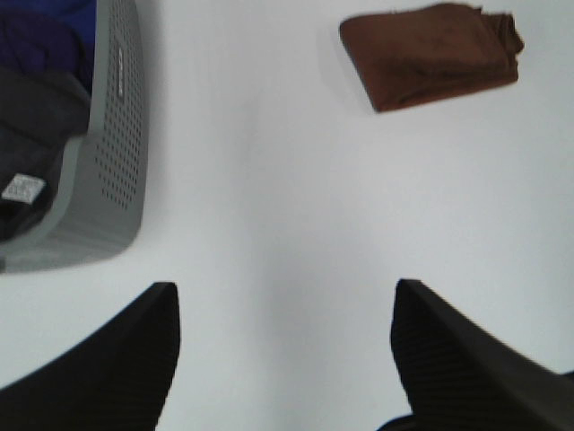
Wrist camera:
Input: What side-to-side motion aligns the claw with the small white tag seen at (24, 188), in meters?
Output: left: 0.254 m
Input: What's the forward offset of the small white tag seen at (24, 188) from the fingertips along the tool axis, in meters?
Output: 0.318 m
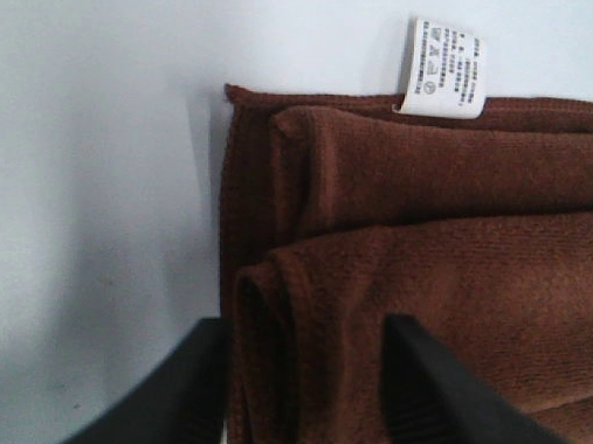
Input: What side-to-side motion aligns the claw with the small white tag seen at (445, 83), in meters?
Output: right: 0.045 m
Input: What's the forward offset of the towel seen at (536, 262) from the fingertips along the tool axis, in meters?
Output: 0.041 m
